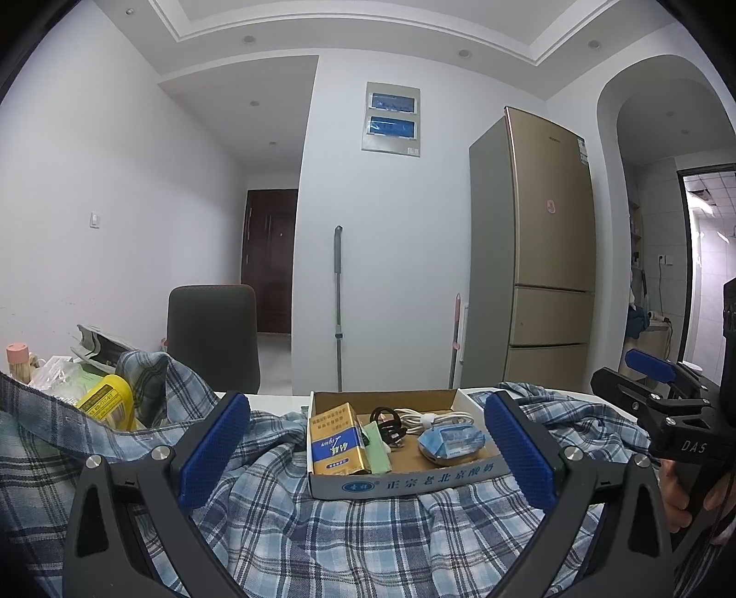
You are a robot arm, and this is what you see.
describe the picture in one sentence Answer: A gripper faces a shallow box of small items and cables on a plaid cloth, with a chair, a tall fridge and a white-walled room behind it.
Roughly how far is the gold fridge seen at (543, 258) from the yellow-and-blue carton seen at (336, 439) in the actual scene? No need to be exact. Say it as you would aloud. Answer: One hundred twelve centimetres.
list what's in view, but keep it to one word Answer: Assorted
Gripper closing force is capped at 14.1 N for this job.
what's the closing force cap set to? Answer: The closing force cap is 14.1 N.
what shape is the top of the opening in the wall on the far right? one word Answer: Arched
